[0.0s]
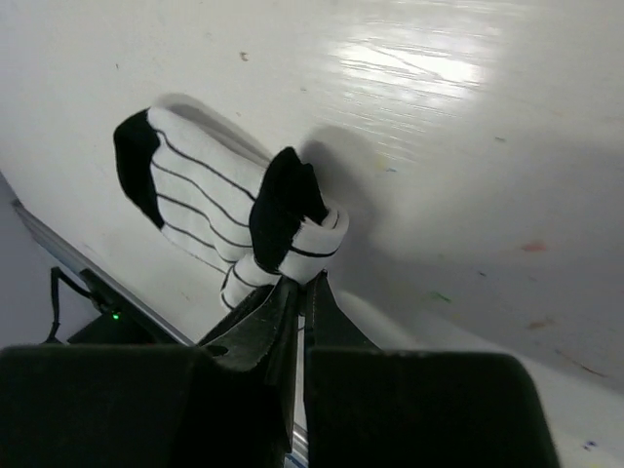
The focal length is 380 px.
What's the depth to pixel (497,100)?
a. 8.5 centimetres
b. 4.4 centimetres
a
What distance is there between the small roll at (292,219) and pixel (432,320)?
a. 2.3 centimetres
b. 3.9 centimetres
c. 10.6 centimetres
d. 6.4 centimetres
d
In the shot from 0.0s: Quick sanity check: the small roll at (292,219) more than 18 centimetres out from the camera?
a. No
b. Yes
a
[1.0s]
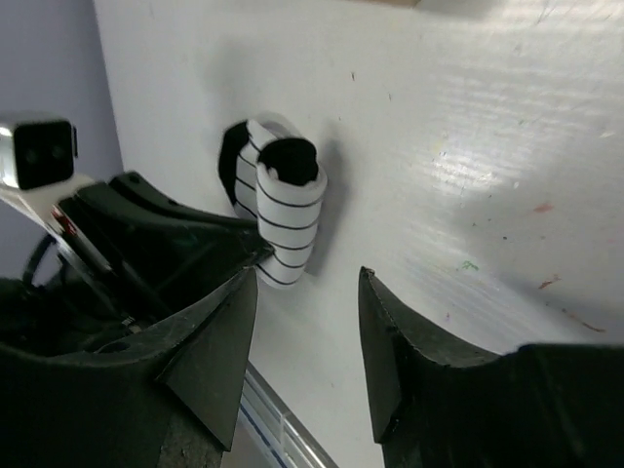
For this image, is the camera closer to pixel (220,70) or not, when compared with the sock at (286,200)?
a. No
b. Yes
a
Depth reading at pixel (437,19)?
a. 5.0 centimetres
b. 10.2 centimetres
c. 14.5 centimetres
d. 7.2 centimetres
c
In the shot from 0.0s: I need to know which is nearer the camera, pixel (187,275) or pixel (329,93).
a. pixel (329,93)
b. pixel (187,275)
a
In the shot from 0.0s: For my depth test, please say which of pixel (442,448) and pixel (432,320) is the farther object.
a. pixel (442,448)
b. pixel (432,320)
b
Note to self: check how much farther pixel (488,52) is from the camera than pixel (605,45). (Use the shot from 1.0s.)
2.5 centimetres
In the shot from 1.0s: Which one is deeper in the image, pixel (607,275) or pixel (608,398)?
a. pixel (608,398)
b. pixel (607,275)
b
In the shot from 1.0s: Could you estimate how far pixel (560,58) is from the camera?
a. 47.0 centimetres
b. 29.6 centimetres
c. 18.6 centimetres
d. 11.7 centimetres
d
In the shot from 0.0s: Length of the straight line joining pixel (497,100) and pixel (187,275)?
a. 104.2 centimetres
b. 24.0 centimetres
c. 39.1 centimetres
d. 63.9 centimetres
b
